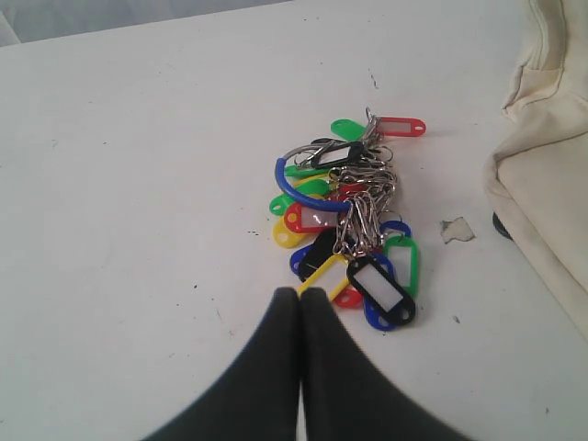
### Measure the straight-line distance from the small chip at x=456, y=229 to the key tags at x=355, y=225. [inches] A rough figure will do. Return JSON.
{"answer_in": 3}

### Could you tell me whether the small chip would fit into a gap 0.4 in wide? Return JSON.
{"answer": false}

